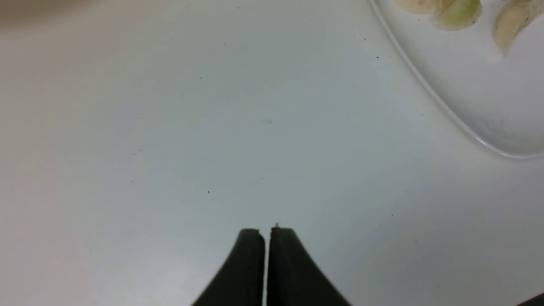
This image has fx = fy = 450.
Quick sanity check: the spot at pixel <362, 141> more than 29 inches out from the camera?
no
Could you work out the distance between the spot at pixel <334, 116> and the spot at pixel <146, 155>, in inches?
approximately 5.7 inches
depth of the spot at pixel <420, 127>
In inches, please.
approximately 13.6 inches
